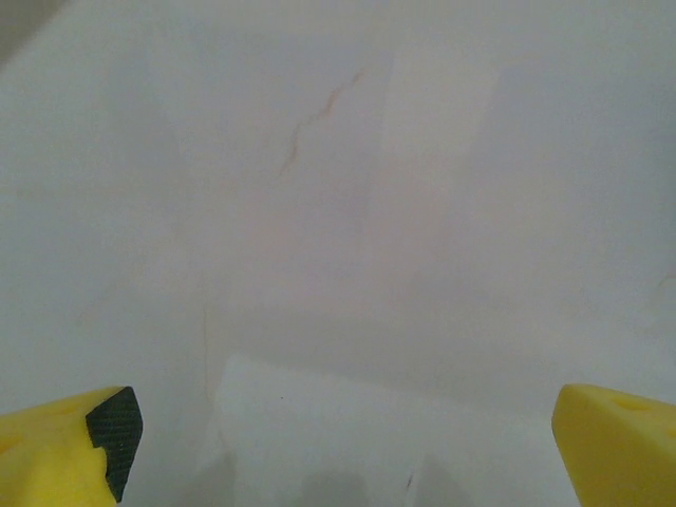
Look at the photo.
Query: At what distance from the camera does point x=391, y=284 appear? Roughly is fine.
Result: Approximately 18 cm.
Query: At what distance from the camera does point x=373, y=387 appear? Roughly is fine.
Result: Approximately 16 cm.
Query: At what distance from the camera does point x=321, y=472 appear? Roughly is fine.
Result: Approximately 14 cm.
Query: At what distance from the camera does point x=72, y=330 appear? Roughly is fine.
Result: Approximately 17 cm.
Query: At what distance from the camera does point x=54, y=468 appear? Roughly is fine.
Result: Approximately 7 cm.
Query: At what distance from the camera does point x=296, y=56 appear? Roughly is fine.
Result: Approximately 26 cm.
